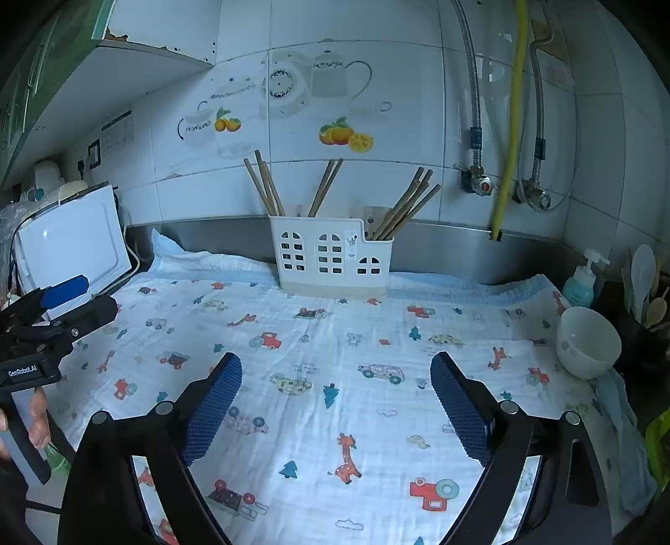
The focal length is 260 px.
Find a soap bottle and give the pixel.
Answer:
(580,281)

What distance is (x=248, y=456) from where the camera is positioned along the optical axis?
0.197 metres

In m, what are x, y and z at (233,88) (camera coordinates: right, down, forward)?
(-0.203, -0.395, 0.378)

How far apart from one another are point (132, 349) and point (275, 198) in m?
0.346

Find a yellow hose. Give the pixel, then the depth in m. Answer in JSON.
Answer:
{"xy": [515, 125], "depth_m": 0.300}

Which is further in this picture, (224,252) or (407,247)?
(224,252)

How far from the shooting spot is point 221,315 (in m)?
0.394

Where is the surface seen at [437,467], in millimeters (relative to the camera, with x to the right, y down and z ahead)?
(96, 169, 182)

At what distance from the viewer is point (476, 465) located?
0.174 m

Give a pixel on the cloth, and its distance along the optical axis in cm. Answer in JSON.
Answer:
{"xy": [347, 344], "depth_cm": 33.9}

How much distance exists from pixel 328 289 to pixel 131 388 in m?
0.347

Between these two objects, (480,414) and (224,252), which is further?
(224,252)

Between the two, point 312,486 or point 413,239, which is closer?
point 312,486

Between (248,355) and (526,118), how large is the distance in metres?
0.605

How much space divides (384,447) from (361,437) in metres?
0.025

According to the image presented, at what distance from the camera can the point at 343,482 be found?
0.585 ft

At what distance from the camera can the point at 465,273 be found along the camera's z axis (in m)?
0.475

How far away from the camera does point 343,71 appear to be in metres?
0.347

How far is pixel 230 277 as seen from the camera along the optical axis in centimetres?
49.9

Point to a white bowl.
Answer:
(588,342)

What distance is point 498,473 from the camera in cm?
3.8
